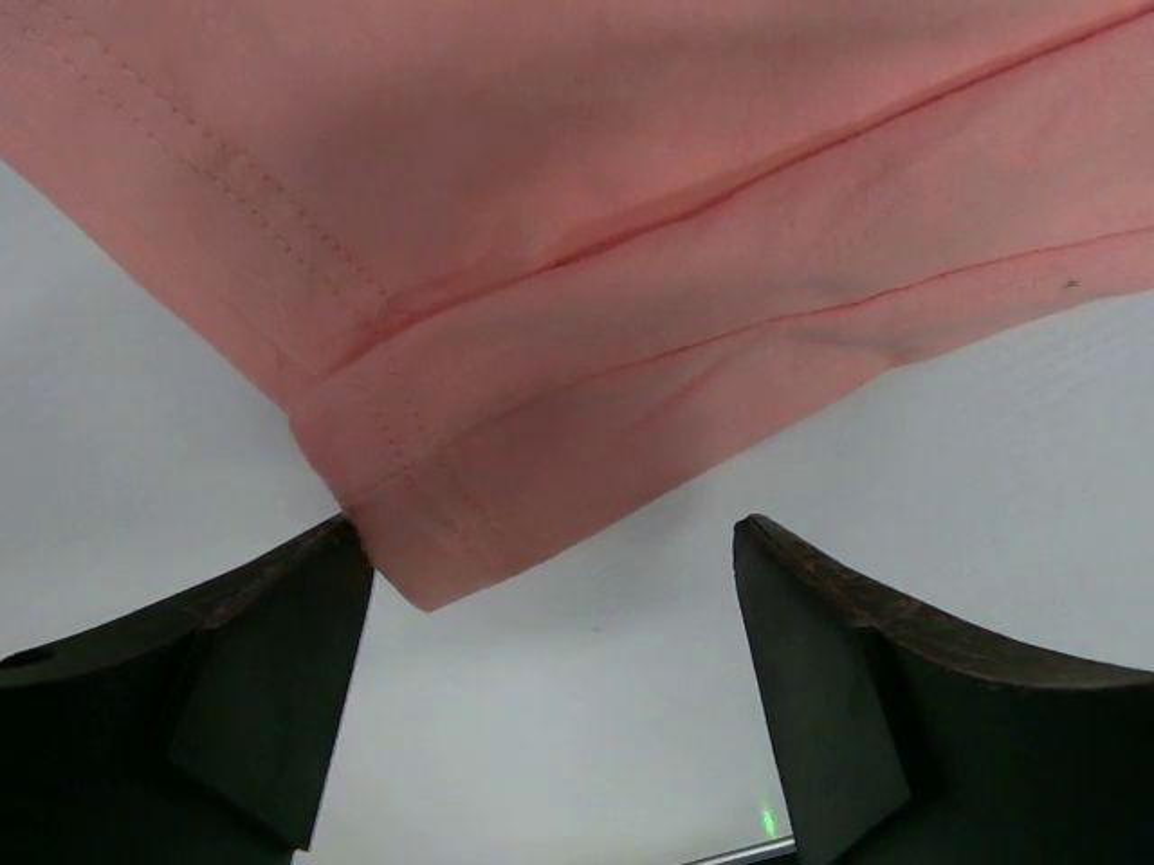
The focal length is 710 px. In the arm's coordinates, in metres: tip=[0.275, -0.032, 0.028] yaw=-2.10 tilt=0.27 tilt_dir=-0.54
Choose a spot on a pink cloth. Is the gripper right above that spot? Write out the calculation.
Pink cloth: pixel (534, 253)
Spot straight below the gripper: (554, 512)
Gap right in the picture ≈ -0.002 m
Gap up in the picture ≈ 0.053 m
Picture right, in the arm's axes = (cos(yaw), sin(yaw)) = (cos(-2.10), sin(-2.10)) = (-0.505, -0.863)
Picture up, in the arm's axes = (-sin(yaw), cos(yaw)) = (0.863, -0.505)
Move = gap right · picture right + gap up · picture up = -0.002 · (-0.505, -0.863) + 0.053 · (0.863, -0.505) = (0.047, -0.025) m
New position = tip + move = (0.275, -0.032) + (0.047, -0.025) = (0.322, -0.057) m
Length of the move = √(0.047² + (-0.025)²) = 0.053 m
Lined up (within 0.02 m)? 0.053 ≥ 0.02, so no
